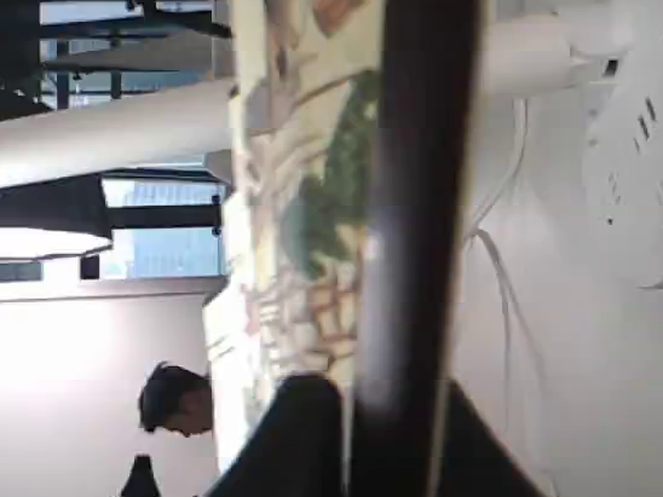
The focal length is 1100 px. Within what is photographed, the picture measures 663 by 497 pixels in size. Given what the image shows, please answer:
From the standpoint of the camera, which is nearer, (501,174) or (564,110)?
(564,110)

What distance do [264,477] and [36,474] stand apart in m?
3.277

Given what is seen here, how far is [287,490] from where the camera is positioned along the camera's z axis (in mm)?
92

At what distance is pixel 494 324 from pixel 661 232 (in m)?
0.394

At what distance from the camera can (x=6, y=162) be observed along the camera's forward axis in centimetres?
36.6

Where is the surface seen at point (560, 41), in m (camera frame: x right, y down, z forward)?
(0.089, -0.080, 0.423)

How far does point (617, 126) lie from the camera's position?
0.448m

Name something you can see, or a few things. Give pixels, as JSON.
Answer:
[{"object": "person", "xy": [176, 399]}]

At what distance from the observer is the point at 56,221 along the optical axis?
2910 millimetres

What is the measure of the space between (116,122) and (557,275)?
0.346 metres

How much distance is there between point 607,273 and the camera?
56.5cm

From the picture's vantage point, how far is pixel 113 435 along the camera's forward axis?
10.700ft

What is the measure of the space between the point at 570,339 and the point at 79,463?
2.790 metres

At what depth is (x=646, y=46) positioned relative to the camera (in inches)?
16.34

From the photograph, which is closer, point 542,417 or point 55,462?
point 542,417

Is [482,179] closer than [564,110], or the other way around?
[564,110]

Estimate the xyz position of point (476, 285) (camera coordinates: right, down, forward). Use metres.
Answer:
(0.111, 0.029, 0.844)

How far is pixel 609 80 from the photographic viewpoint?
1.474 feet
